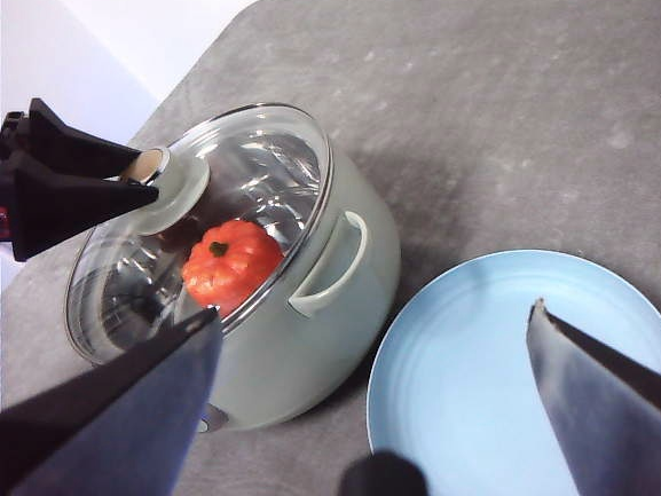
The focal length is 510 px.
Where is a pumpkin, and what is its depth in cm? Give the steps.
Position in the image: (233, 265)
Edge pixels: (194, 297), (262, 229)
Size in the image = √((262 − 194)² + (297 − 229)²) = 96 px
Physical size ≈ 7.5 cm
Depth = focal length × physical size / size in the image = 510 × 7.5 / 96 = 39.8 cm
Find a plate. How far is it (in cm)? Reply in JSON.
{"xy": [504, 369], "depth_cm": 35.6}
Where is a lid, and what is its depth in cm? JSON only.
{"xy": [262, 165], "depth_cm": 47.0}
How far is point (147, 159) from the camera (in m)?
0.363
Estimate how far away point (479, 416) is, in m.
0.080
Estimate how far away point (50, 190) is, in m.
0.299
